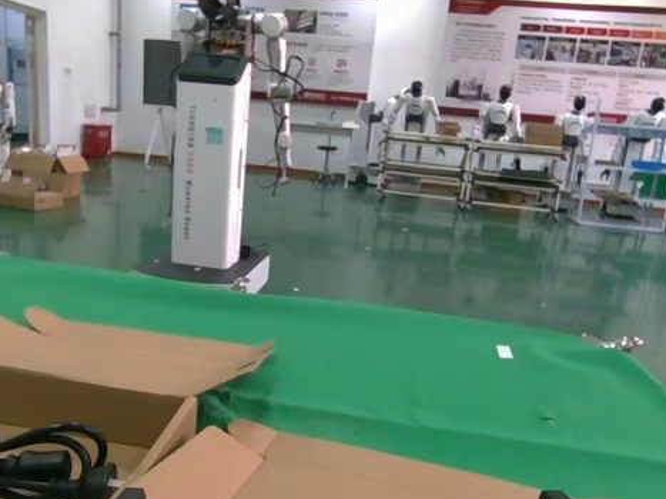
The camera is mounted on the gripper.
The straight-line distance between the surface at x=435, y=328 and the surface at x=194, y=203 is 198 centimetres.
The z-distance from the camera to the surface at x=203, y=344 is 64 centimetres.
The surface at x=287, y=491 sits 40 centimetres from the camera.
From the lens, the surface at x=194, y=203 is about 254 centimetres away.
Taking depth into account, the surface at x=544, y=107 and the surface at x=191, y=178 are 474 centimetres apart.
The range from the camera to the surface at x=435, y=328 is 75 centimetres.
